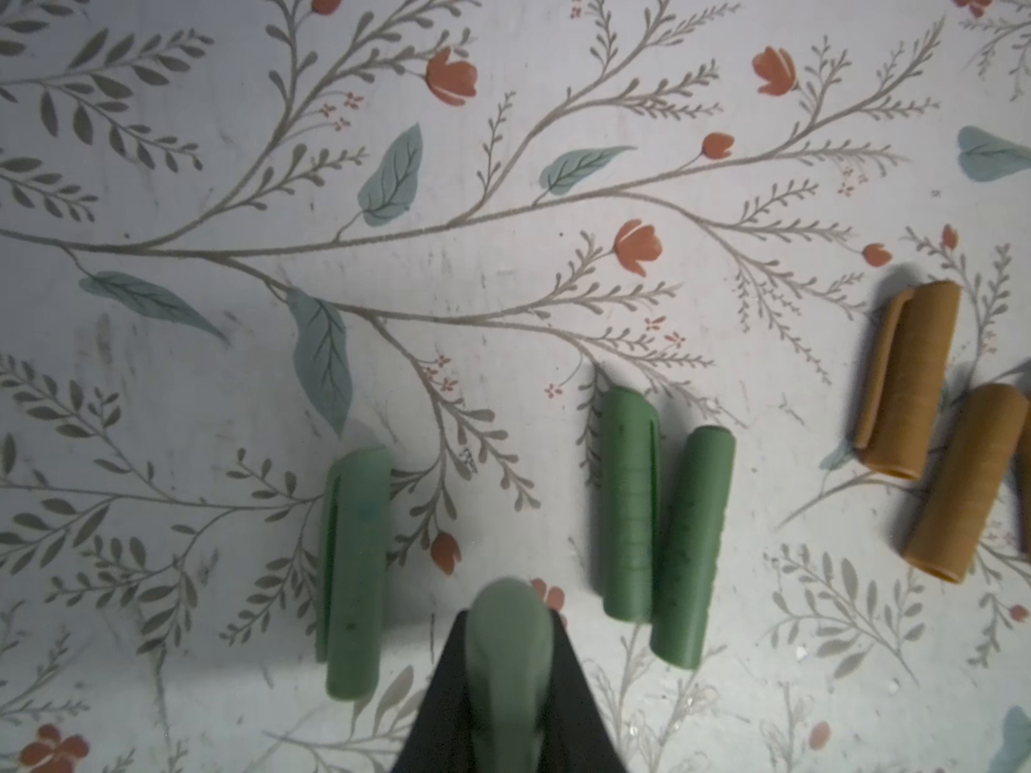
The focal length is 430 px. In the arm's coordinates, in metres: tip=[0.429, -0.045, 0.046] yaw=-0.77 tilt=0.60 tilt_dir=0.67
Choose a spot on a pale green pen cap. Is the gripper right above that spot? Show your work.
Pale green pen cap: at (508, 663)
Where the gripper would land: (503, 631)
Gap right in the picture ~ -0.001 m
Gap up in the picture ~ 0.004 m
Picture right, in the arm's axes = (cos(yaw), sin(yaw)) = (cos(-0.77), sin(-0.77)) = (0.718, -0.696)
Picture up, in the arm's axes = (-sin(yaw), cos(yaw)) = (0.696, 0.718)
Move = gap right * picture right + gap up * picture up = -0.001 * (0.718, -0.696) + 0.004 * (0.696, 0.718) = (0.002, 0.004) m
Goal = tip + move = (0.429, -0.045) + (0.002, 0.004) = (0.431, -0.041) m
Length of the move = sqrt(0.002**2 + 0.004**2) = 0.004 m
Lined up (within 0.02 m)? 0.004 < 0.02, so yes
